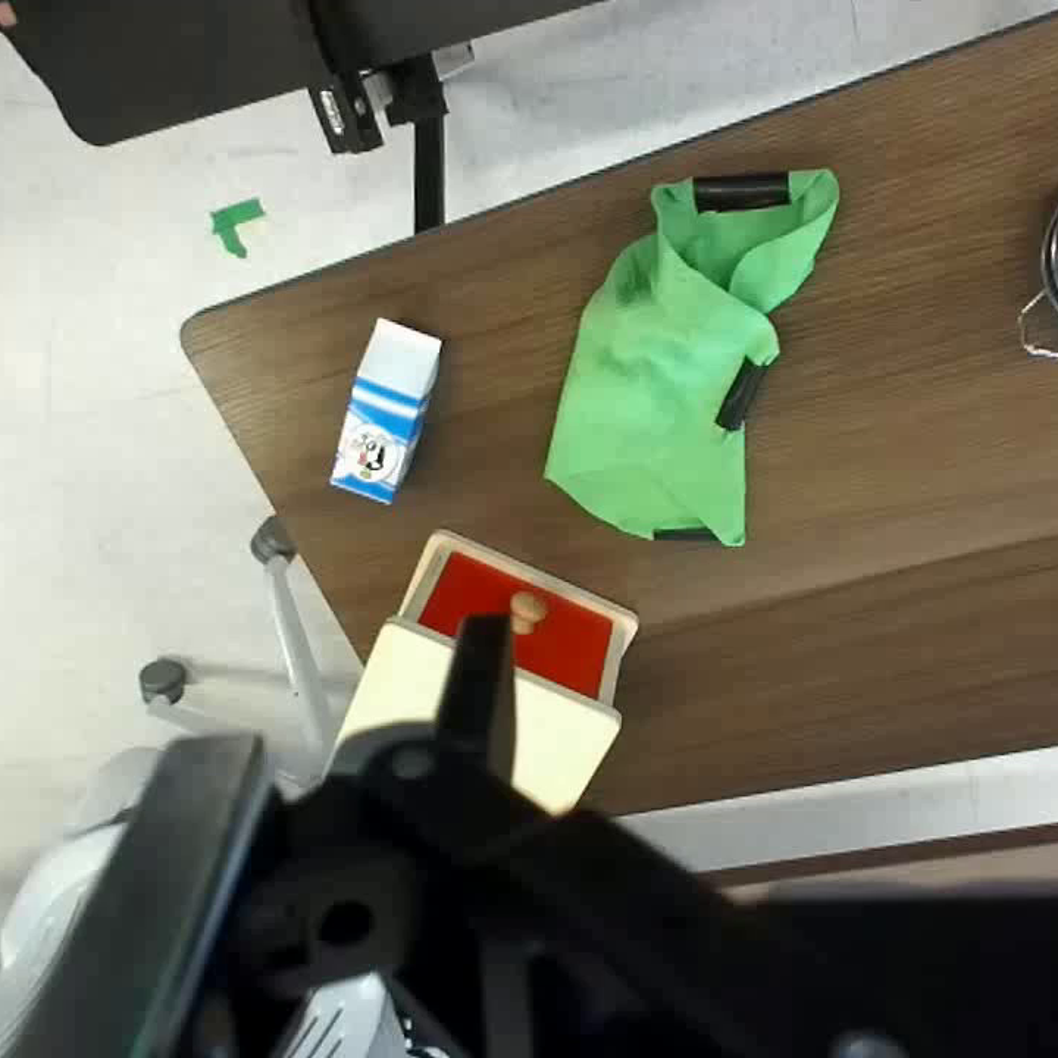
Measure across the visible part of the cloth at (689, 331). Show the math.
True size ≈ 20.5 cm
Endpoints: (634, 533), (722, 211)
Size in pixels = √((722 − 634)² + (533 − 211)²) = 334 px
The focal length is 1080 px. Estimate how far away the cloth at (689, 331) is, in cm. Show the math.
Distance = focal length × true size / size in pixels = 1080 × 20.5 / 334 = 66.3 cm
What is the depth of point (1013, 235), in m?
0.56
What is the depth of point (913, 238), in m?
0.57
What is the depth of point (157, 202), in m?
1.35
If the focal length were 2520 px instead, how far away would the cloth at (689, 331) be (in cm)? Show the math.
Distance = focal length × true size / size in pixels = 2520 × 20.5 / 334 = 154.7 cm
